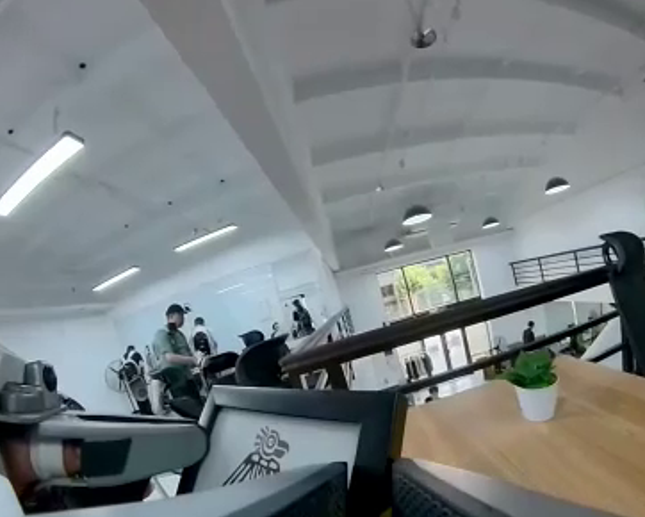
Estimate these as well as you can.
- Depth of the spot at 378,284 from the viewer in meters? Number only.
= 7.64
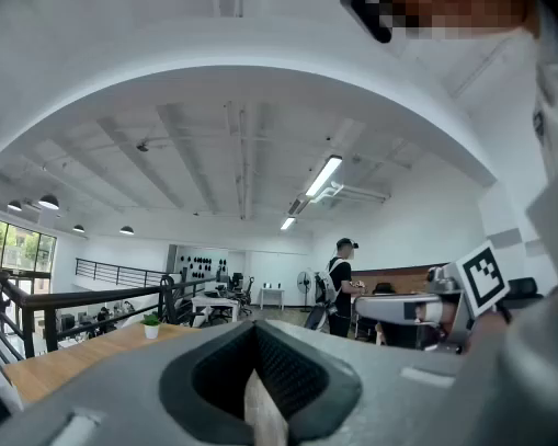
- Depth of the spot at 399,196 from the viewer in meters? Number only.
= 2.87
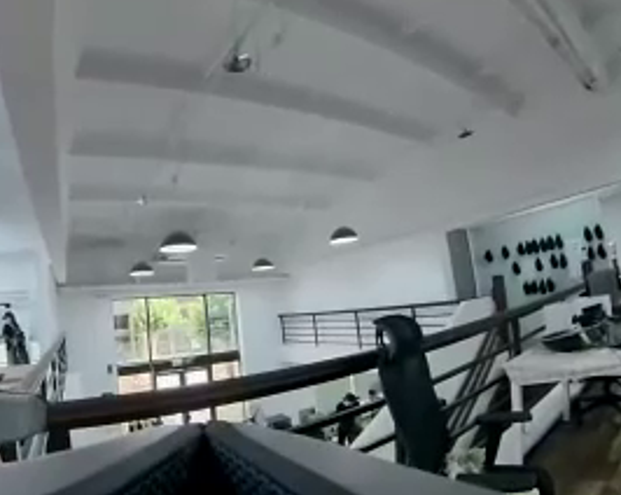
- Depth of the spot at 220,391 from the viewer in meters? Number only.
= 1.07
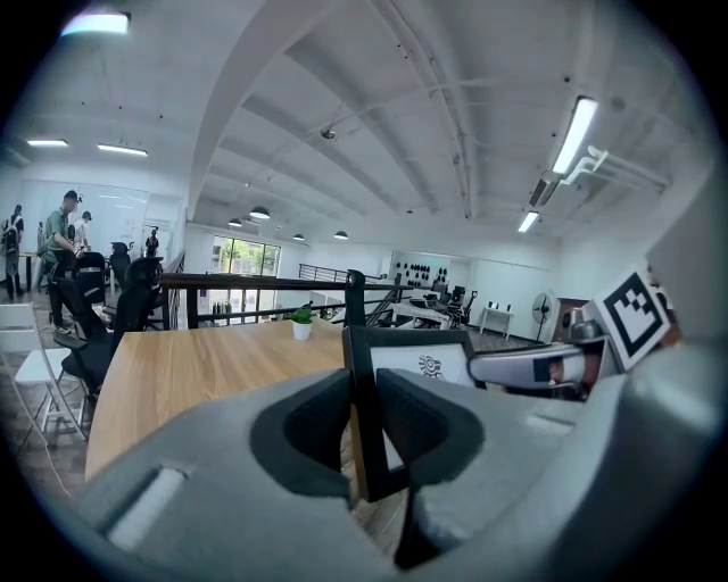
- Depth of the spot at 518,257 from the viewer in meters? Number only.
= 4.05
